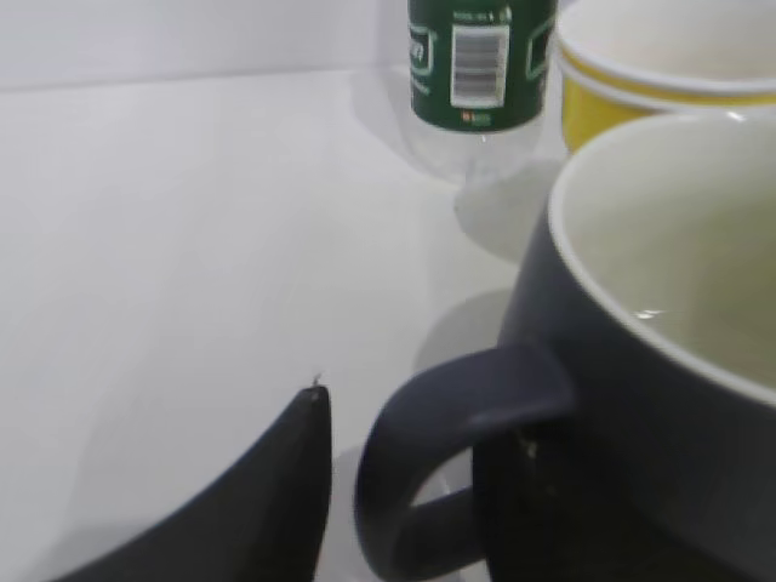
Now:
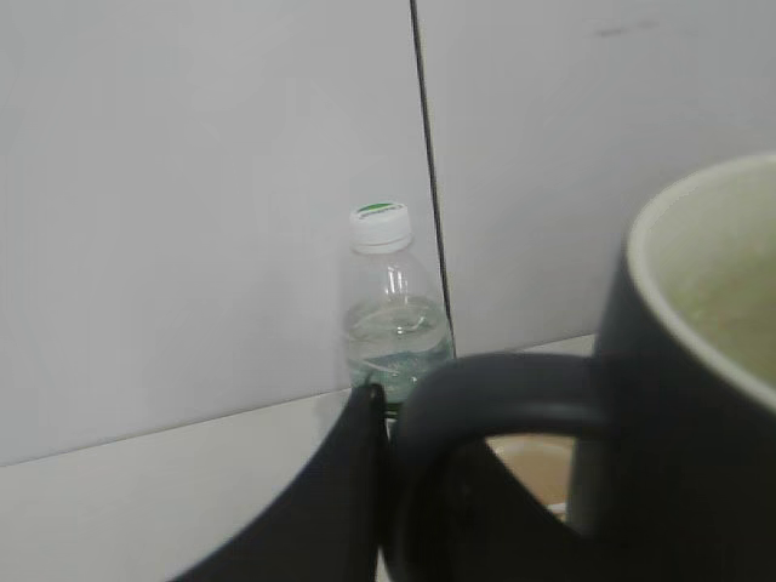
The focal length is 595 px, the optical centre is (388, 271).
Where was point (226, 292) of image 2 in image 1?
out of view
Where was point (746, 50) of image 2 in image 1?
out of view
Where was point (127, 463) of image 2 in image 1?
[105, 107]
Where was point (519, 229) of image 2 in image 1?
out of view
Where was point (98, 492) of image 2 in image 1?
[66, 130]
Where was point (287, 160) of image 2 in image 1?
out of view
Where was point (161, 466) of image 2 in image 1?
[147, 113]
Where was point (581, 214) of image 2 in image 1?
out of view
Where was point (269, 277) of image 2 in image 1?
out of view
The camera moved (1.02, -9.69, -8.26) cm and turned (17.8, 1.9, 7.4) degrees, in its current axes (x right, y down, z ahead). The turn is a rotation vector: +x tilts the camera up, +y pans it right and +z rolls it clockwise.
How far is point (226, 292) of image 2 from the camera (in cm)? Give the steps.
Same point in image 1: out of view, so can't triangulate
Estimated depth ≈ 41.5 cm
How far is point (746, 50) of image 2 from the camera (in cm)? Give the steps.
Same point in image 1: out of view, so can't triangulate
Estimated depth ≈ 41.2 cm
